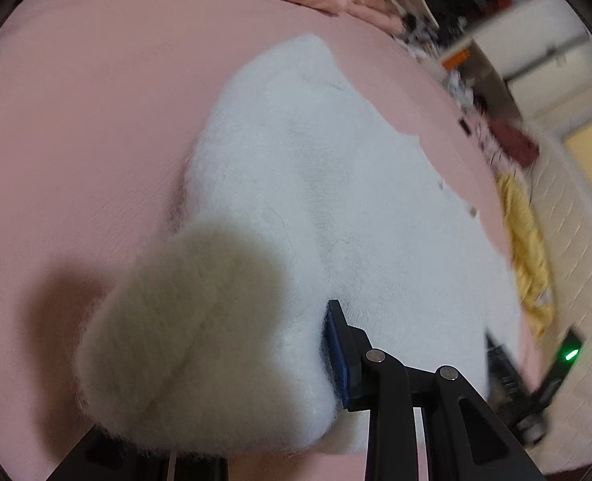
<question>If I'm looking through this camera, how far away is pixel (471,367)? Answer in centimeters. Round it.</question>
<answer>16 centimeters</answer>
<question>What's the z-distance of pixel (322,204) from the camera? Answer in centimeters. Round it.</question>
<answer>12 centimeters</answer>
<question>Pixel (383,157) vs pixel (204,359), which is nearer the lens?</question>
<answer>Pixel (204,359)</answer>
